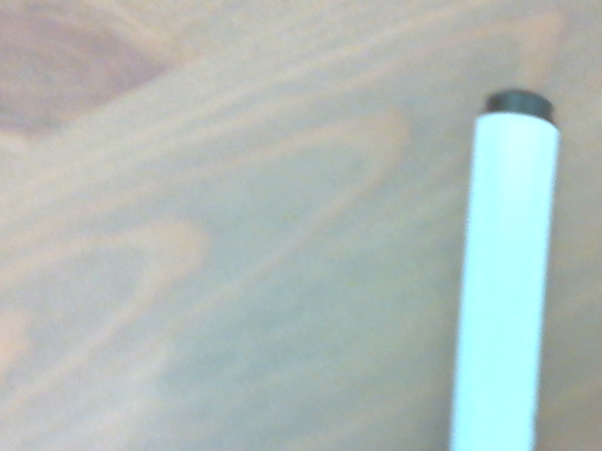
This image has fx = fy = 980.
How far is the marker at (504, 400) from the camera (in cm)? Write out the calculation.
Actual span ~ 1.5 cm
Opposite edges: (453, 397), (537, 402)
Span in pixels = sqrt((537 - 453)**2 + (402 - 397)**2) = 84 px
Depth = focal length * actual span / span in pixels = 980 * 1.5 / 84 = 17.5 cm
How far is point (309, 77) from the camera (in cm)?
19.6
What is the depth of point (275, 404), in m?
0.190
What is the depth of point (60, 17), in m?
0.197
